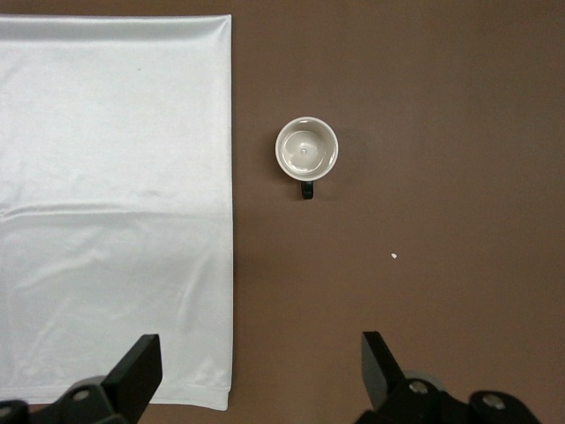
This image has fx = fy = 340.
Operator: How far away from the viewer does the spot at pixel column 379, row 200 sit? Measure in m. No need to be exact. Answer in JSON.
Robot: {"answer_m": 0.60}
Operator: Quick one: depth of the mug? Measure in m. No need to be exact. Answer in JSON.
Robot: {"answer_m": 0.59}
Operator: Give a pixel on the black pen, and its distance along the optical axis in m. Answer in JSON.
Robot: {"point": null, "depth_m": null}
